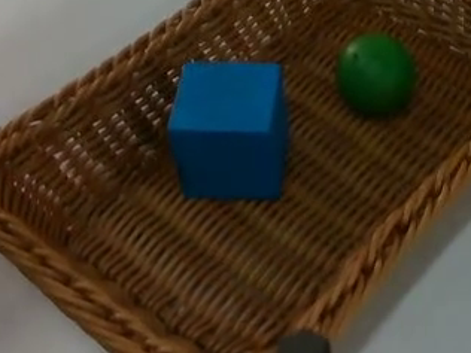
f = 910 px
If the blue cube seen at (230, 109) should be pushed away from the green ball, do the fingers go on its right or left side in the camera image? right
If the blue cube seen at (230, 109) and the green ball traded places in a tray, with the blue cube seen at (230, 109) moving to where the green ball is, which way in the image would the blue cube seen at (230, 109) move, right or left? right
